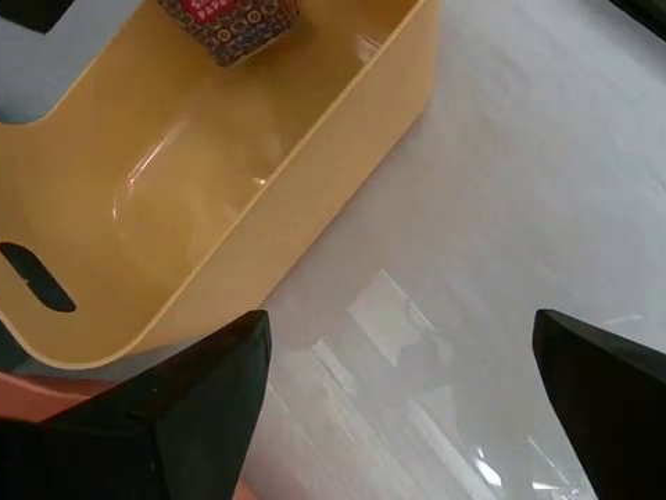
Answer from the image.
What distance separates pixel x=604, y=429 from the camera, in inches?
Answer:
3.1in
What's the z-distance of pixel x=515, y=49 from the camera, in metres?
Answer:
0.296m
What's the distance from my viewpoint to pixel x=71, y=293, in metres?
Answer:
0.266m
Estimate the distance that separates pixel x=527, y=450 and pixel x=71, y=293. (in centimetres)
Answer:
27.7cm
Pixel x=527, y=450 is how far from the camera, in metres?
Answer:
0.251m
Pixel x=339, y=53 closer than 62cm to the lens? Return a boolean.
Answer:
true
